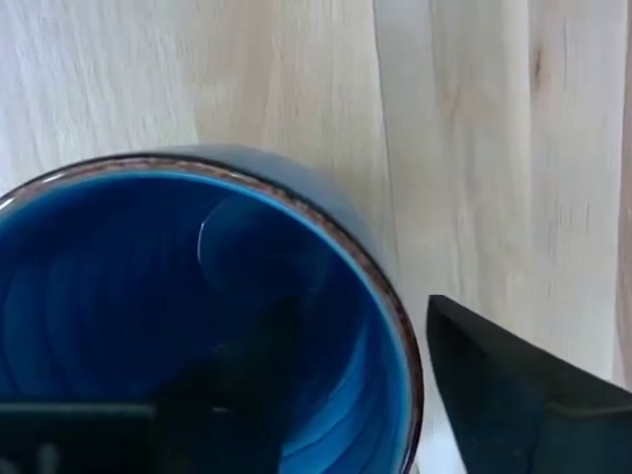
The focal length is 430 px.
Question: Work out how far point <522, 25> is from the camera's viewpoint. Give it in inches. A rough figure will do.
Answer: 7 inches.

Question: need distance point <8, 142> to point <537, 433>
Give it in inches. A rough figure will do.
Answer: 8 inches.

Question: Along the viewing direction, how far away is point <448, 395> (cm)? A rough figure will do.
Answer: 9 centimeters.

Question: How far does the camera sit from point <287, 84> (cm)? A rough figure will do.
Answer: 16 centimeters.

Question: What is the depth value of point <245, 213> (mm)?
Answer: 168 millimeters.

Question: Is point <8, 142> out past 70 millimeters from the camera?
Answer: Yep.

